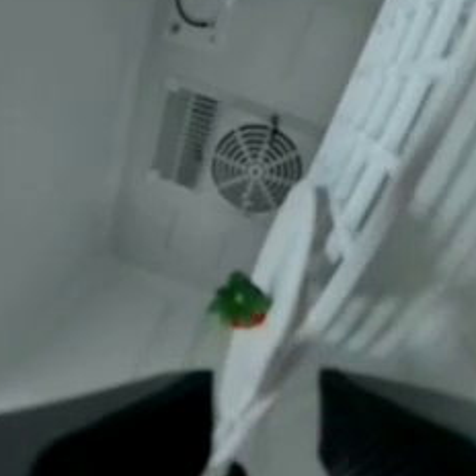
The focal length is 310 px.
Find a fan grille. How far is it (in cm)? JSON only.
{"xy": [257, 165], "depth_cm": 26.6}
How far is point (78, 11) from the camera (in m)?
0.15
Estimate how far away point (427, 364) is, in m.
0.30
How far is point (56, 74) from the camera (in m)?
0.16
